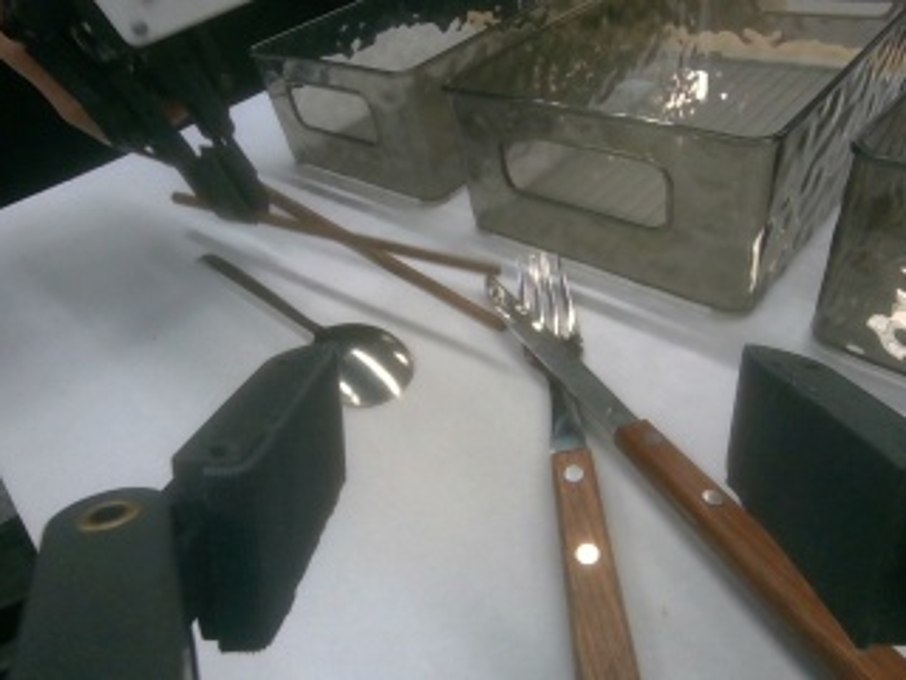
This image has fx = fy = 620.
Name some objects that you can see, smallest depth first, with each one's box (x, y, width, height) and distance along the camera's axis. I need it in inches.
fork with wooden handle: [518, 252, 122, 428], 6.2 in
metal spoon: [201, 255, 212, 153], 10.3 in
brown chopstick: [173, 187, 331, 145], 10.8 in
gray transparent plastic bin: [252, 0, 294, 201], 13.3 in

